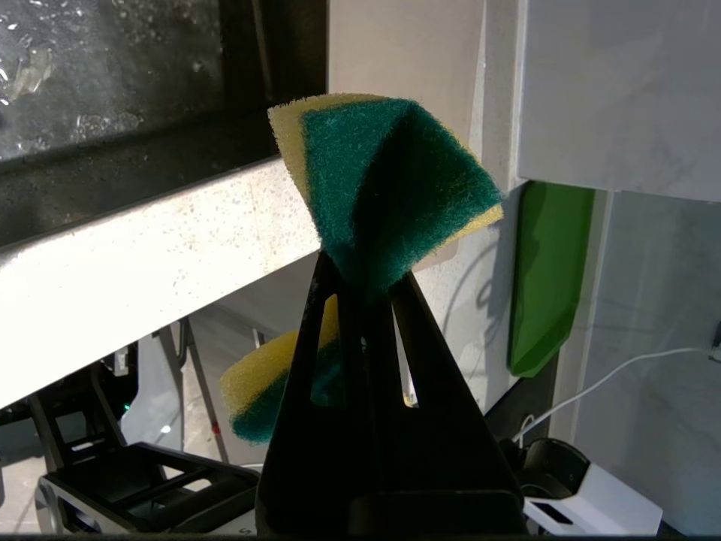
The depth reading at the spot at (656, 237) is ninety-eight centimetres.
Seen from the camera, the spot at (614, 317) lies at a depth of one hundred eight centimetres.
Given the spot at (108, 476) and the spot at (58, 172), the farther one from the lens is the spot at (108, 476).
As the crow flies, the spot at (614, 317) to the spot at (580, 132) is sixty-one centimetres.
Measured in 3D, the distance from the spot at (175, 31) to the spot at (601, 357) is one hundred six centimetres.
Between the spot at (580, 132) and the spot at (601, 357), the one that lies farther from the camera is the spot at (601, 357).
